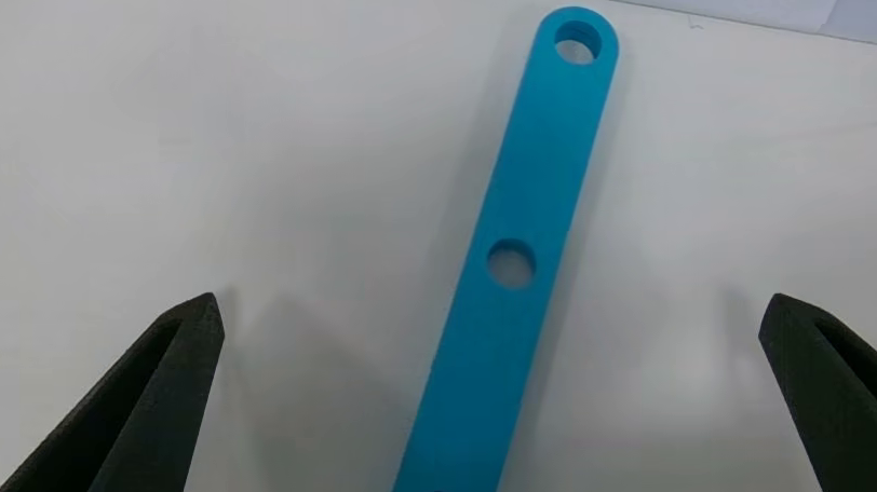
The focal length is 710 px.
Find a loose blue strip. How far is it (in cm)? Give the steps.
Pixel: (499, 289)
Opposite edges: (461, 275), (550, 302)
Span in the image = sqrt((550 - 461)**2 + (302 - 275)**2) = 93 px
True span ~ 1.8 cm
Distance from the camera = focal length * true span / span in the image = 710 * 1.8 / 93 = 13.7 cm
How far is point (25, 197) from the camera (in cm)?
14.3
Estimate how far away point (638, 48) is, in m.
0.17
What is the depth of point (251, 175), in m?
0.15
